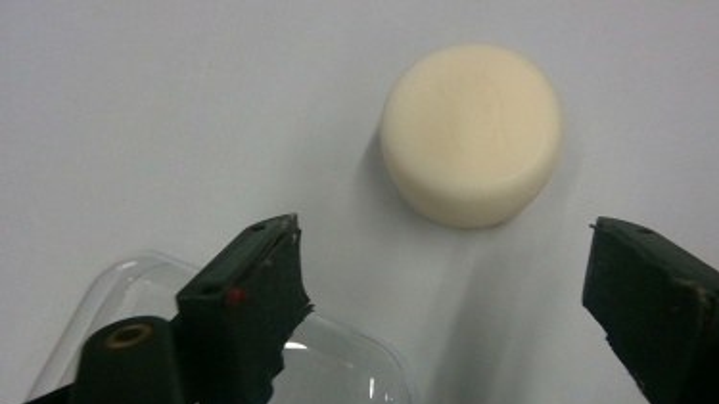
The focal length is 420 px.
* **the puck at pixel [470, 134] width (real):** 0.06 m
